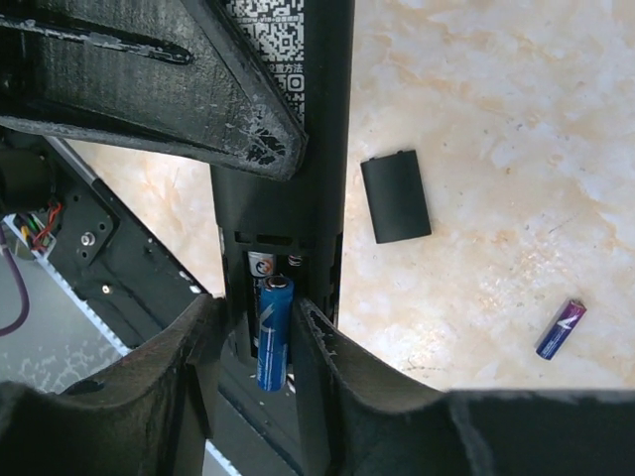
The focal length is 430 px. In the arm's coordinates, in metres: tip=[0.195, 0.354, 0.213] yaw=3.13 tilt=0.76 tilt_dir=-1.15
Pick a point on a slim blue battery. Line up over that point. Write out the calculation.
Slim blue battery: at (278, 287)
Where the gripper would land: (253, 299)
Offset right in the picture ~ 0.013 m
Offset up in the picture ~ 0.008 m
Picture right, in the arm's axes = (cos(yaw), sin(yaw)) = (cos(3.13), sin(3.13)) = (-1.000, 0.012)
Picture up, in the arm's axes = (-sin(yaw), cos(yaw)) = (-0.012, -1.000)
Move = offset right * picture right + offset up * picture up = 0.013 * (-1.000, 0.012) + 0.008 * (-0.012, -1.000) = (-0.013, -0.008) m
Goal = tip + move = (0.195, 0.354) + (-0.013, -0.008) = (0.182, 0.346) m
Length of the move = sqrt((-0.013)**2 + (-0.008)**2) = 0.015 m
Lined up already (within 0.02 m)? 0.015 < 0.02, so yes
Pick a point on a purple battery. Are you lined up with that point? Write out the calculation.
Purple battery: at (567, 319)
Where the gripper would land: (253, 299)
Offset right in the picture ~ 0.147 m
Offset up in the picture ~ -0.056 m
Picture right, in the arm's axes = (cos(yaw), sin(yaw)) = (cos(3.13), sin(3.13)) = (-1.000, 0.012)
Picture up, in the arm's axes = (-sin(yaw), cos(yaw)) = (-0.012, -1.000)
Move = offset right * picture right + offset up * picture up = 0.147 * (-1.000, 0.012) + (-0.056) * (-0.012, -1.000) = (-0.146, 0.058) m
Goal = tip + move = (0.195, 0.354) + (-0.146, 0.058) = (0.049, 0.412) m
Length of the move = sqrt((-0.146)**2 + 0.058**2) = 0.157 m
Lined up (within 0.02 m)? 0.157 >= 0.02, so no
